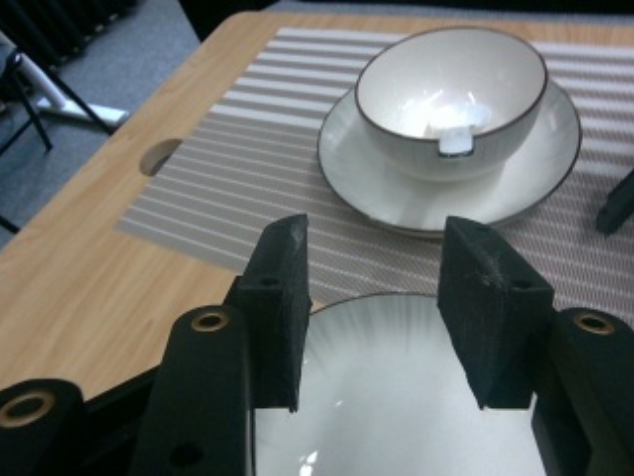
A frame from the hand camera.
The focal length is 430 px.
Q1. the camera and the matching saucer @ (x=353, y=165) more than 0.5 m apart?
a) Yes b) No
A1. b

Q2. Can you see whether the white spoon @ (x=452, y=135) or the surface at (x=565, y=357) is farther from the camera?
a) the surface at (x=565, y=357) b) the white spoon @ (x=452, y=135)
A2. b

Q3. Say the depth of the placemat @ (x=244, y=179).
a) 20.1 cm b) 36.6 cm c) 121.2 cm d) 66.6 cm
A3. b

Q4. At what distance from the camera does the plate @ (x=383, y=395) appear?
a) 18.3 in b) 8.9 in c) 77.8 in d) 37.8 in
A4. b

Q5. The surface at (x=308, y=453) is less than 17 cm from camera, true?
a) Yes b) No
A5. b

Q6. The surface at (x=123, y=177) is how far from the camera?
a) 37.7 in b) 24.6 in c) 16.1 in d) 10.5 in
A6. c

